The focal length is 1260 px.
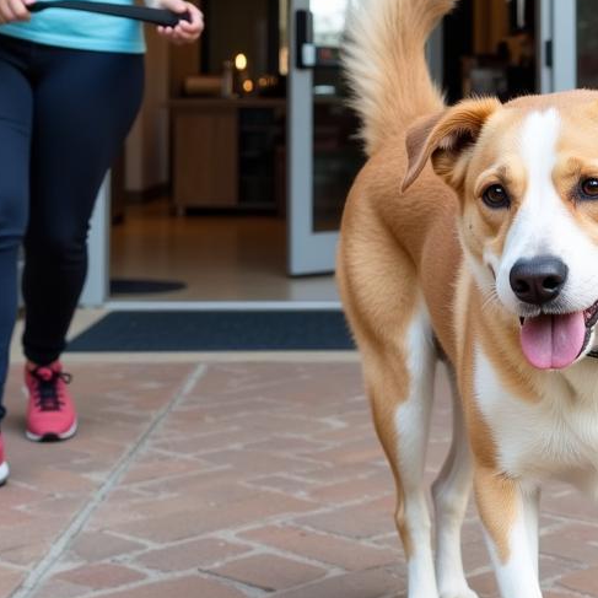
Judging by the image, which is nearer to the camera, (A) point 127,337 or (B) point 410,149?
(B) point 410,149

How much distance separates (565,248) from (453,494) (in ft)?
3.00

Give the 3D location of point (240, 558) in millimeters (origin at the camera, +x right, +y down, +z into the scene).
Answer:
(-119, 535, 2681)

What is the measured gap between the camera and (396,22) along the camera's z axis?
7.92 ft

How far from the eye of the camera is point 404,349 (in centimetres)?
220

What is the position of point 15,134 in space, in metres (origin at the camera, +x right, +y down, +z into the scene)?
(-0.70, -0.41, 3.19)

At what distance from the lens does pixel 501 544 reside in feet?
5.53

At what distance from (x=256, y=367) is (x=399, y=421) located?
260 centimetres

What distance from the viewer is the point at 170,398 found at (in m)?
4.24

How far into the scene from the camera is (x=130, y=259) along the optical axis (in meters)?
8.53

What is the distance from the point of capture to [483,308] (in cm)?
177

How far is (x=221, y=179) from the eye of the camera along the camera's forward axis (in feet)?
42.3

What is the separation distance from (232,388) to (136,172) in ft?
31.1

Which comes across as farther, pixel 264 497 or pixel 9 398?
pixel 9 398

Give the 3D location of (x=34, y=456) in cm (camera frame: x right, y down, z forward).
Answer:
(-70, 42, 351)

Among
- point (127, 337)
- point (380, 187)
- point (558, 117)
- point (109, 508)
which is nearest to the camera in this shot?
point (558, 117)

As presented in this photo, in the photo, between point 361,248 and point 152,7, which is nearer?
point 361,248

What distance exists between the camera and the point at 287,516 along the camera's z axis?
2948mm

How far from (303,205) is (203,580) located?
16.4ft

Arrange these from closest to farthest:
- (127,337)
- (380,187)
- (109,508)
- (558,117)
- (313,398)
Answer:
(558,117)
(380,187)
(109,508)
(313,398)
(127,337)

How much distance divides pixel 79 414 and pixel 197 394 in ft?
1.42

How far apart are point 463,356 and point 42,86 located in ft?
5.86

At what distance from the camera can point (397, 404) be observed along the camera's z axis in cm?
219
